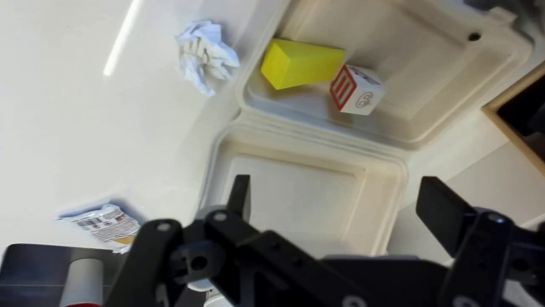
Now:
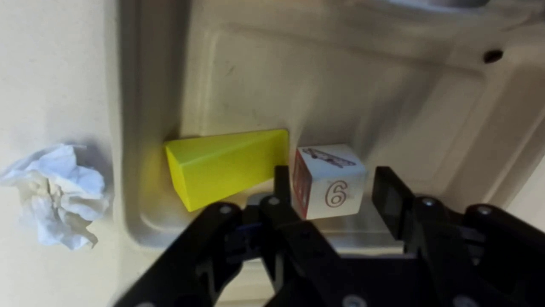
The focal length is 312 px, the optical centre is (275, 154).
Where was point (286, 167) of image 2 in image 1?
[340, 76]
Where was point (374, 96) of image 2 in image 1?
[401, 43]
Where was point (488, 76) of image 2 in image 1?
[467, 49]
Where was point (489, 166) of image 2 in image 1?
[442, 106]
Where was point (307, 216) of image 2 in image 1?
[341, 110]
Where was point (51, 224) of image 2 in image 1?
[200, 76]
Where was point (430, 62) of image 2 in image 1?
[440, 30]
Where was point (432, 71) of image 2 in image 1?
[439, 36]
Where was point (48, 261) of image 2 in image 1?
[152, 102]
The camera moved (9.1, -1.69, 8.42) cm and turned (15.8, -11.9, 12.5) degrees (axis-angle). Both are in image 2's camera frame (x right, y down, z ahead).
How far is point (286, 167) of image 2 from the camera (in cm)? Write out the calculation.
Match in image 1: (340, 76)
Lens distortion: small
Corrected for the turn = (340, 76) rotated by (-15.8, 11.9, -12.5) degrees = (398, 142)
Disparity in x = 398 - 286 = 112 px
Pixels from centre = 398 - 275 = 123 px
Depth = (focal length * move right - pixels from centre * move ahead) / disparity = (312 * 9.1 - 123 * 8.42) / 112 = (2839.2 - 1035.66) / 112 = 1803.54 / 112 = 16.1 cm
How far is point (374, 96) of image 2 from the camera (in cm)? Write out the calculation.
Match in image 1: (401, 43)
Lens distortion: small
Corrected for the turn = (401, 43) rotated by (-15.8, 11.9, -12.5) degrees = (452, 95)
Disparity in x = 452 - 374 = 78 px
Pixels from centre = 452 - 275 = 177 px
Depth = (focal length * move right - pixels from centre * move ahead) / disparity = (312 * 9.1 - 177 * 8.42) / 78 = (2839.2 - 1490.34) / 78 = 1348.86 / 78 = 17.3 cm
